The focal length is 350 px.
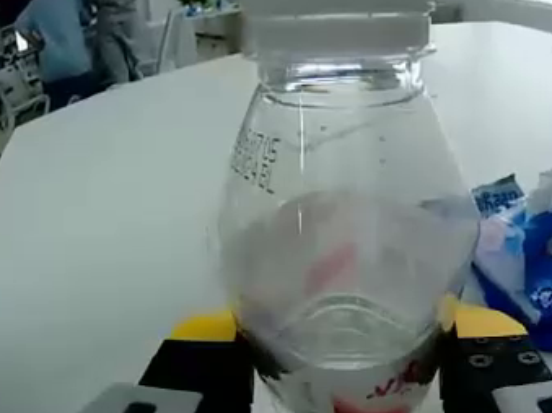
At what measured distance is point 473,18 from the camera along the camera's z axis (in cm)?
197.1

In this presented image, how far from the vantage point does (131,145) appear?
1.533 feet

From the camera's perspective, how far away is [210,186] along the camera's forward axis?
1.163 ft

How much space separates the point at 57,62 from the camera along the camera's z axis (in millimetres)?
1844

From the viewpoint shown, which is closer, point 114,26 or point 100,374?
point 100,374

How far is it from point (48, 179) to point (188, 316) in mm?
351

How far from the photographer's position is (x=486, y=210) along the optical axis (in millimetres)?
235

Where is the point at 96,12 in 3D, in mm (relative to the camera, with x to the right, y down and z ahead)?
(-1280, -1230, 1830)

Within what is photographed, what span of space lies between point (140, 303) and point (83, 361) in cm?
6.5

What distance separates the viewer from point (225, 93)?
602 mm

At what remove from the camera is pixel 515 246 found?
159 millimetres

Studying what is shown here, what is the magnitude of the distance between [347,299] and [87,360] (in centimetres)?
21.6

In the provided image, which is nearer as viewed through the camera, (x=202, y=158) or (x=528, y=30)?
(x=202, y=158)

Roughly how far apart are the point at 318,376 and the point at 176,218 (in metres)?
0.261

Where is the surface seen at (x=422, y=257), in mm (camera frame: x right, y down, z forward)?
(30, 11, 67)

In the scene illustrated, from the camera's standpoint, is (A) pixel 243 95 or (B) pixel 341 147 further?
(A) pixel 243 95

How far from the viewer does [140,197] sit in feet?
1.158
